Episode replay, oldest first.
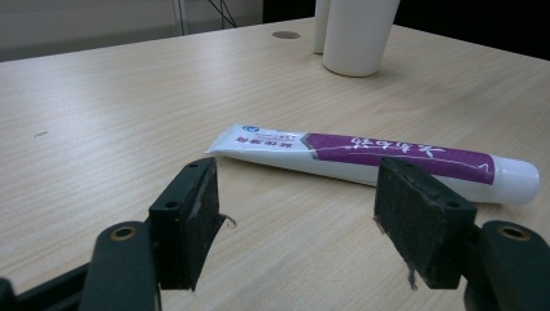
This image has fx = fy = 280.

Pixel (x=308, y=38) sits 46.2 centimetres from the camera.
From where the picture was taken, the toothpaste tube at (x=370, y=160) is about 16.9 centimetres away.
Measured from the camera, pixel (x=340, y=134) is 23.5 centimetres away.
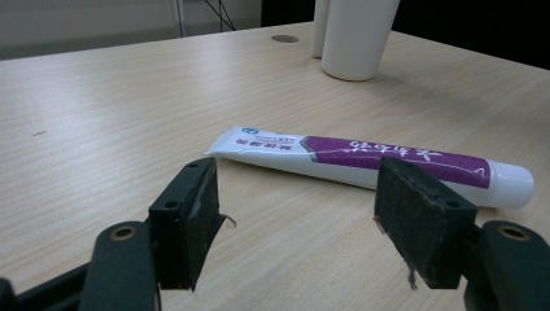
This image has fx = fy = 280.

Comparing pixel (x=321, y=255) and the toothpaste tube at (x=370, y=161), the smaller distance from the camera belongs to pixel (x=321, y=255).
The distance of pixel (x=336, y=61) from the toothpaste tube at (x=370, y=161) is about 19.4 centimetres.
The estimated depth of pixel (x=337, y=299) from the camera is 12.7 centimetres.
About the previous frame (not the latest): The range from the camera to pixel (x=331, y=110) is 26.6 centimetres.
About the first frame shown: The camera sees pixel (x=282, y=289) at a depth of 12.8 centimetres.
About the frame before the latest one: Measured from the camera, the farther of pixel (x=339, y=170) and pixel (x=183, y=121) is pixel (x=183, y=121).
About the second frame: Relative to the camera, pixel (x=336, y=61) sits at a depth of 32.8 centimetres.
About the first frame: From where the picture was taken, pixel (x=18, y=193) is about 16.6 centimetres away.
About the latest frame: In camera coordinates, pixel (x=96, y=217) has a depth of 15.5 centimetres.
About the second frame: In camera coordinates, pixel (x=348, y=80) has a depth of 33.5 centimetres.
